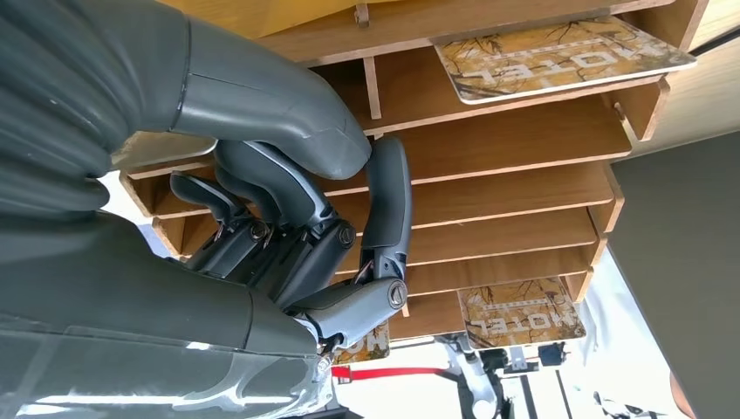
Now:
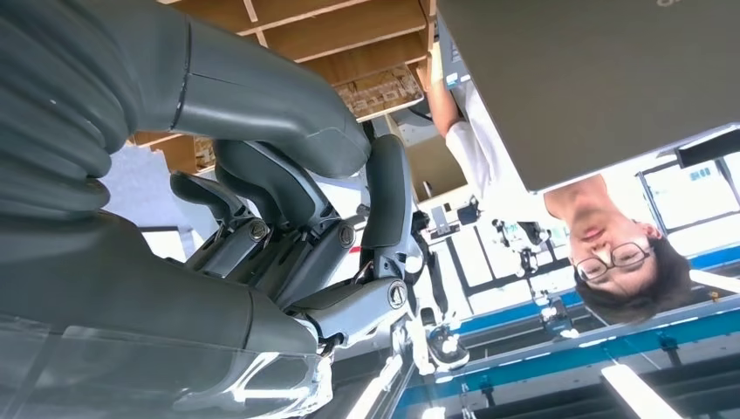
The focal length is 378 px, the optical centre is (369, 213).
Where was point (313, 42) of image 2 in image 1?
[451, 241]
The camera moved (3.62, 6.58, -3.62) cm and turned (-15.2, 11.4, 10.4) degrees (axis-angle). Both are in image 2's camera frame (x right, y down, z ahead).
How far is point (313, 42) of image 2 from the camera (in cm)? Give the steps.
In image 1: (451, 241)
Lens distortion: small
With the camera's turn undone = (451, 241) rotated by (15.2, -11.4, -10.4) degrees = (370, 132)
Disparity in y = 132 − 42 = 90 px
Pixels from centre = 132 − 213 = -81 px
Depth = (focal length × move down − pixels from centre × move ahead) / disparity = (378 × 6.58 − (-81) × (-3.62)) / 90 = (2487.24 − 293.22) / 90 = 2194.02 / 90 = 24.4 cm
